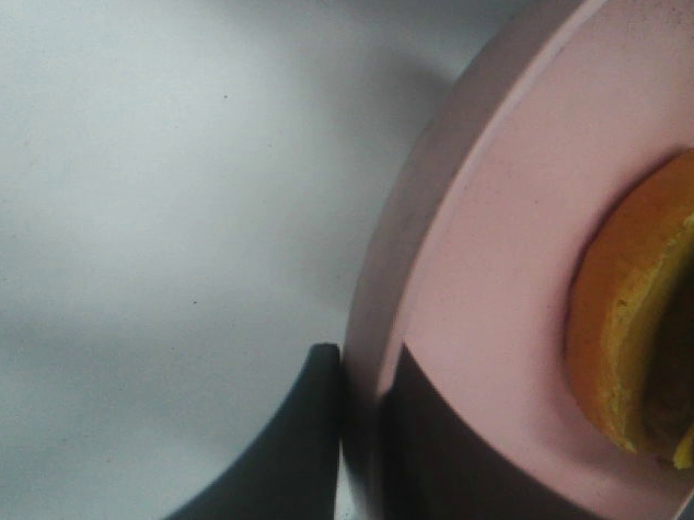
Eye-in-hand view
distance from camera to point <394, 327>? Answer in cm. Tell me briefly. Point <394, 327> appears at a camera distance of 8.8cm.
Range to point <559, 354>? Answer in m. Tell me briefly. Point <559, 354> has a depth from the camera of 0.157m.
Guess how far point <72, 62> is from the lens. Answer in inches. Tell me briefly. Along the camera's viewing axis, point <72, 62> is 6.3in out.
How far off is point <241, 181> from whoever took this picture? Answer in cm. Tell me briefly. From the lens, point <241, 181> is about 20.3cm away.
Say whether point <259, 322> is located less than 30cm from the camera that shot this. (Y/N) Y
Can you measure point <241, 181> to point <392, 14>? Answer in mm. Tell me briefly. Between point <241, 181> and point <392, 14>, the distance is 89mm.
